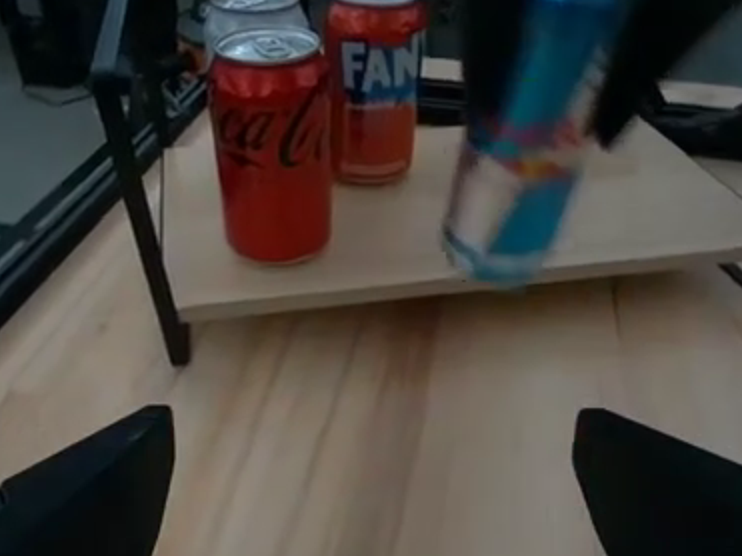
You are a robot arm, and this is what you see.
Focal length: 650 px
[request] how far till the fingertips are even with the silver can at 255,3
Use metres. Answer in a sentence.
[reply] For the fingertips to be even with the silver can at 255,3, the arm must advance 0.329 m.
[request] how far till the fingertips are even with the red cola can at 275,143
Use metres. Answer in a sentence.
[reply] For the fingertips to be even with the red cola can at 275,143, the arm must advance 0.250 m.
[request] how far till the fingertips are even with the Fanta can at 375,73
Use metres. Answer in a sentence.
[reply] For the fingertips to be even with the Fanta can at 375,73, the arm must advance 0.341 m.
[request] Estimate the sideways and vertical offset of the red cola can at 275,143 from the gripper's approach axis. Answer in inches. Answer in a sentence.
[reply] The in-plane displacement from the gripper axis to the red cola can at 275,143 amounts to 1.4 in to the left and 1.2 in up.
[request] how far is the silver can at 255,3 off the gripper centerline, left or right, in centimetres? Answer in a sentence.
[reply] In the left-right direction, the silver can at 255,3 is displaced from the claw by 5.1 cm to the left.
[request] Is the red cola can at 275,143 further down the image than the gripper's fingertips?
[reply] No.
